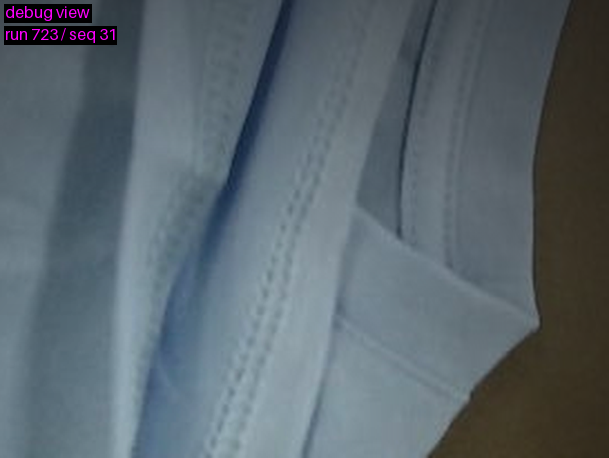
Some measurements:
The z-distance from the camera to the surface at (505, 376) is 18.5 centimetres.
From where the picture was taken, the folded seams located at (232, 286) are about 17.4 centimetres away.
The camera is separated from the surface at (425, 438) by 17.8 centimetres.
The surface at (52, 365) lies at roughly 16.8 centimetres from the camera.
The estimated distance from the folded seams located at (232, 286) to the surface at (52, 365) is 3.2 centimetres.
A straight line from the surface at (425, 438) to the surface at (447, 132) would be 5.4 centimetres long.
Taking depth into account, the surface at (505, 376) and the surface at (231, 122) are 6.7 centimetres apart.
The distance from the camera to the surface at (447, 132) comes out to 18.4 centimetres.
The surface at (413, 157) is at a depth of 18.2 centimetres.
